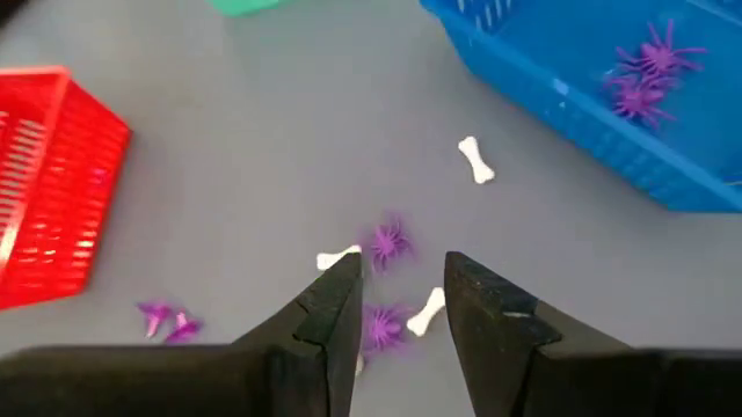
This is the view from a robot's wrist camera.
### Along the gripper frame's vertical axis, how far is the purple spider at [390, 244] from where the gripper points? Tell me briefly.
The gripper should go 32 mm down.

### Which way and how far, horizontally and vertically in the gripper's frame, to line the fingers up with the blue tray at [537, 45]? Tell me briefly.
Move 76 mm right and 65 mm up.

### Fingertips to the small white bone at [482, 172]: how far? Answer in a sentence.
The distance separating the small white bone at [482, 172] from the fingertips is 99 mm.

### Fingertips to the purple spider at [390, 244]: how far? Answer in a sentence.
The distance separating the purple spider at [390, 244] from the fingertips is 87 mm.

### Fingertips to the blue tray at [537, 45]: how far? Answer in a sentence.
The distance separating the blue tray from the fingertips is 156 mm.

